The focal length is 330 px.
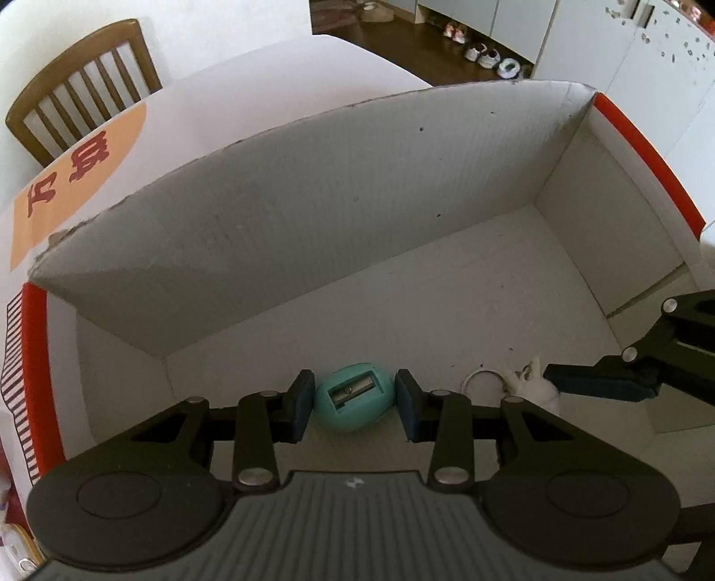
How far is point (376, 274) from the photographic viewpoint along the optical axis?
194 millimetres

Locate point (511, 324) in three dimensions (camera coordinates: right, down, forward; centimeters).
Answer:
(9.2, 1.6, 18.2)

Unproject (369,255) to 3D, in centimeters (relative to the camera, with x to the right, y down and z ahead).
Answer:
(0.8, -2.3, 18.5)

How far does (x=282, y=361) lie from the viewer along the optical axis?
0.575 feet

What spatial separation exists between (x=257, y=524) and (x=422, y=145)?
5.40 inches

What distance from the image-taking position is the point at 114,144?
25.9 cm

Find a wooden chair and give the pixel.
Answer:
(80,58)

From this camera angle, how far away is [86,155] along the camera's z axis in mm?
256

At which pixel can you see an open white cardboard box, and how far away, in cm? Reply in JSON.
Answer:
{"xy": [340, 215], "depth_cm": 14.4}

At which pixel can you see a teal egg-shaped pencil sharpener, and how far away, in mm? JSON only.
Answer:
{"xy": [352, 399], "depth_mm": 139}

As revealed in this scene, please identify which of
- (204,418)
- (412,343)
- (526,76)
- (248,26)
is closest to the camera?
(204,418)

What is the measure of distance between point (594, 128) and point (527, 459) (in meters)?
0.179

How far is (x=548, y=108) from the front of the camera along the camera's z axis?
12.8 centimetres

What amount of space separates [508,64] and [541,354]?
6.561 ft

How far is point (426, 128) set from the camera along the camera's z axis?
120 mm

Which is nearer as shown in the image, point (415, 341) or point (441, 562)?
point (441, 562)

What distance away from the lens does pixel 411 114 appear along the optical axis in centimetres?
11.1

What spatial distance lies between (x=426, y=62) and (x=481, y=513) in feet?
6.865

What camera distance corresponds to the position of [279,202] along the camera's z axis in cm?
12.1

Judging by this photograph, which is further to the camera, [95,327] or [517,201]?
[517,201]

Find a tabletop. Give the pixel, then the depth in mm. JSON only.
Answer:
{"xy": [268, 76], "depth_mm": 285}
